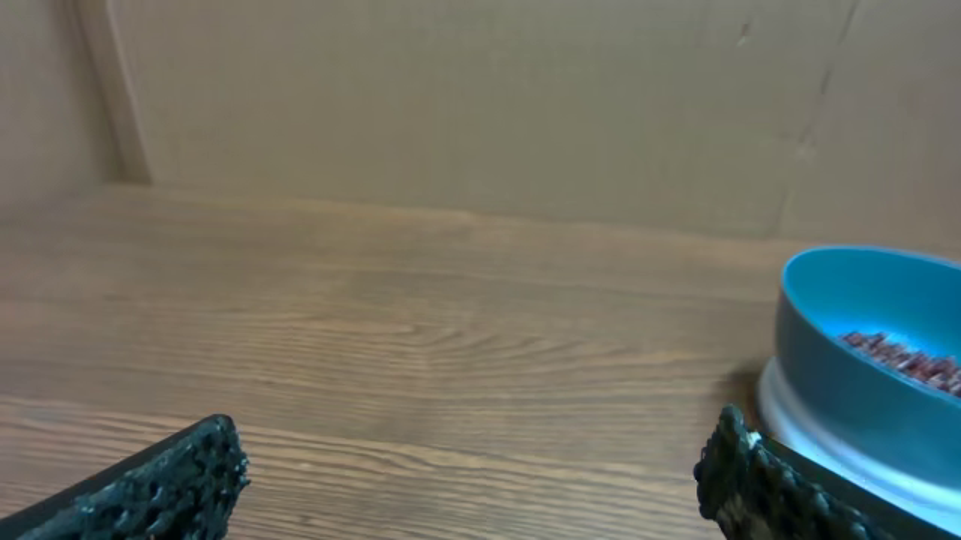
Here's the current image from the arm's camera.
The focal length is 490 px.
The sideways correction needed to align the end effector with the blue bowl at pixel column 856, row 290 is 10.6 in to the right.
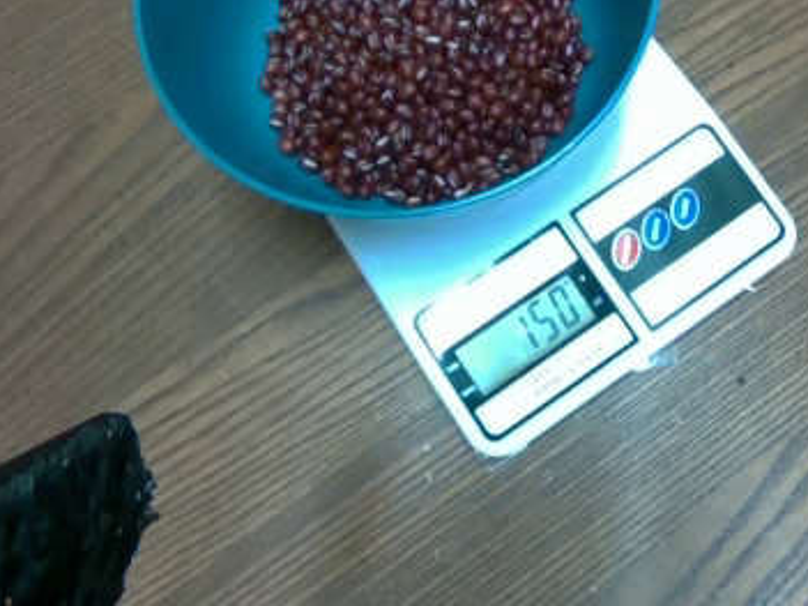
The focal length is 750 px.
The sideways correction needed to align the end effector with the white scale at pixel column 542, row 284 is 0.5 in to the right.
